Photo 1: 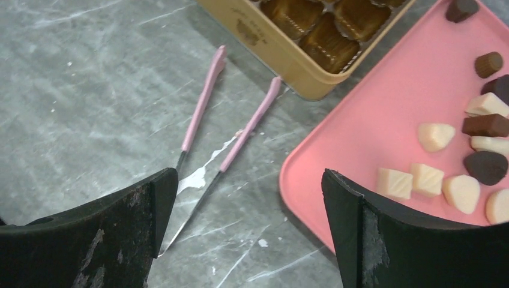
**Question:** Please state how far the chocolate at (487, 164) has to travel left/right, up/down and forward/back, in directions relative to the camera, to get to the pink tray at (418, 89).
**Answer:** Left by 0.051 m, up by 0.075 m and forward by 0.024 m

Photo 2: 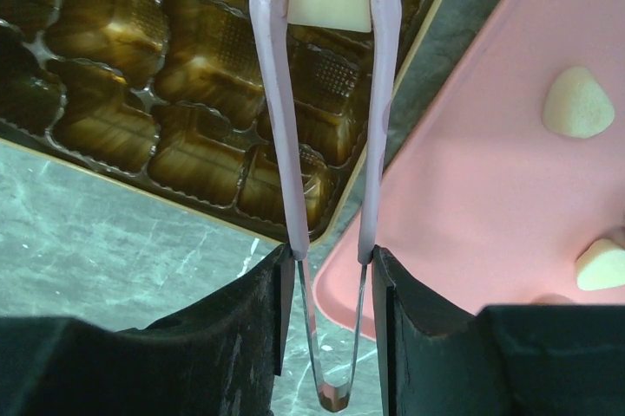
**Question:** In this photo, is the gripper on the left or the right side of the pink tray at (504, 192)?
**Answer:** Left

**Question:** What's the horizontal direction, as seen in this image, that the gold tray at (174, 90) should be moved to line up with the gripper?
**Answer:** Right

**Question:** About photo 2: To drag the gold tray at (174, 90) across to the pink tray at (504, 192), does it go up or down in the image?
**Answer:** Down

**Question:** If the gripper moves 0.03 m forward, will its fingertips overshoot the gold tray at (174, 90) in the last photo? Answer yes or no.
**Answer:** No

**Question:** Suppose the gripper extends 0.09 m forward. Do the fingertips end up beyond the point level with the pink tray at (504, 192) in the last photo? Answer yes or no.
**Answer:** Yes

